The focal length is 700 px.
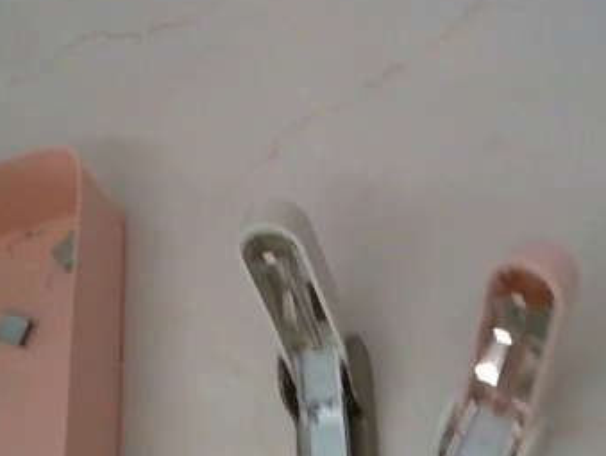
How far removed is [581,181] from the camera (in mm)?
259

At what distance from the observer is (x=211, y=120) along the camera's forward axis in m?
0.336

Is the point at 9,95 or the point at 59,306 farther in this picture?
the point at 9,95

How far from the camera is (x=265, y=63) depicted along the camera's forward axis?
341 millimetres

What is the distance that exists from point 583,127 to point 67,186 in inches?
8.66

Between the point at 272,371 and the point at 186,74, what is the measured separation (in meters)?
0.166

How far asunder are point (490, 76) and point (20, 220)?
22.8 centimetres

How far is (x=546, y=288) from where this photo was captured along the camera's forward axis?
181 millimetres

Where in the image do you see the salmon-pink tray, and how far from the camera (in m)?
(95, 351), 0.267 m

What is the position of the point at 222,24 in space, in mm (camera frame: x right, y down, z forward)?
(-41, -104, 364)

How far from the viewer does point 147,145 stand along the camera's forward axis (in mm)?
343

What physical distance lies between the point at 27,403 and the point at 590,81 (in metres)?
0.267

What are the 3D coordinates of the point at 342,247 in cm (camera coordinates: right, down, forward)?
(1.6, 0.8, 28.1)

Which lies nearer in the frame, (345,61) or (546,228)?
(546,228)

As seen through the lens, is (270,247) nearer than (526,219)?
Yes

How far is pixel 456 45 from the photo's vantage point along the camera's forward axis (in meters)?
0.306

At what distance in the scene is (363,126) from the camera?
0.997ft

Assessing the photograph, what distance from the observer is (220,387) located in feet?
0.889
